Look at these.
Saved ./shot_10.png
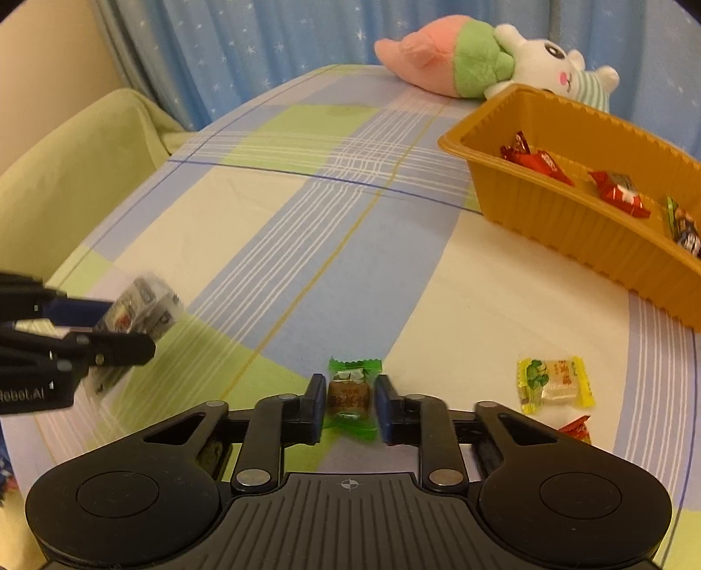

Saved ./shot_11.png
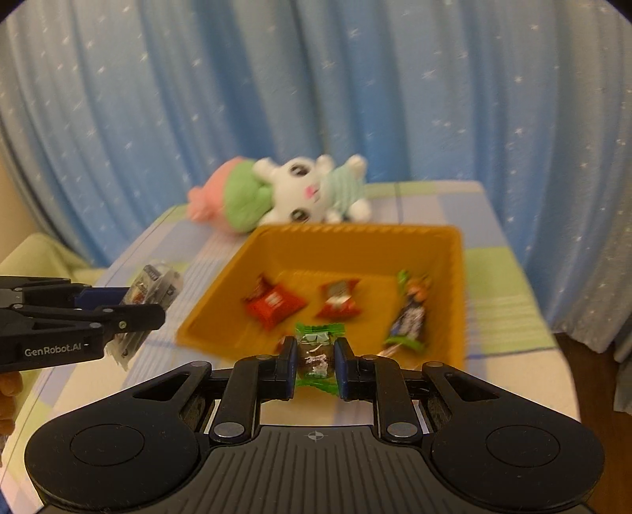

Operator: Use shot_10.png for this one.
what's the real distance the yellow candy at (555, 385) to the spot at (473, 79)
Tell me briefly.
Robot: ~37.9 centimeters
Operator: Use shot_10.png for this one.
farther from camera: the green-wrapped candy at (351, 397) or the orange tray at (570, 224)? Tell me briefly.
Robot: the orange tray
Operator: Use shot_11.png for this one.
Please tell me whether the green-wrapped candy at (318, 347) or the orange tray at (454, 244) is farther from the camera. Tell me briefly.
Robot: The orange tray is deeper.
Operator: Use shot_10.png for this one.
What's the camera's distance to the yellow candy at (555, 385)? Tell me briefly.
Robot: I'd say 14.3 centimeters.
